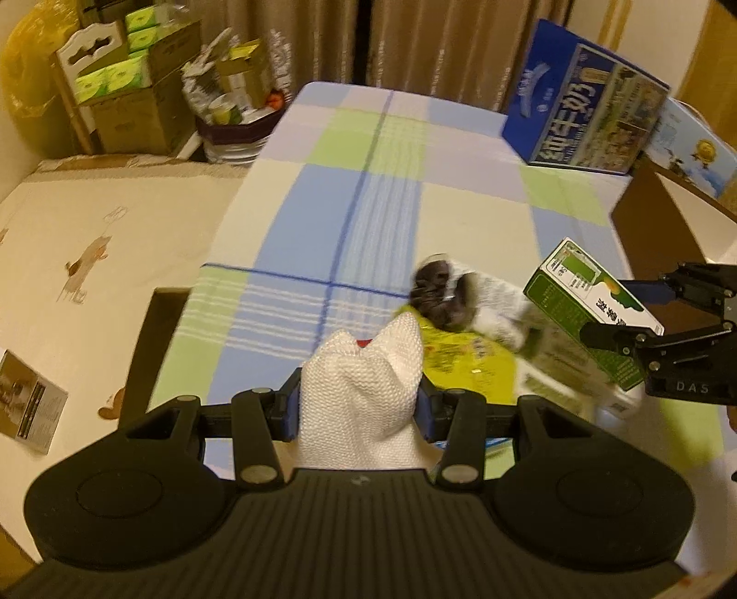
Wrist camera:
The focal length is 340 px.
Prompt: Report the depth value at the big blue milk carton box at column 585, row 102. Measure in meters.
Response: Approximately 0.359 metres

Prompt: Which object lies further away from the lens, the point at column 402, row 512 or the white knitted cloth at column 364, row 392?
Response: The white knitted cloth at column 364, row 392

Prompt: how far between the white knitted cloth at column 364, row 392 and the point at column 331, row 107
Measure in meters.
Response: Approximately 0.502 metres

Prompt: is the point at column 341, row 359 further away than 0.2 metres from cam
(Y/N)
Response: N

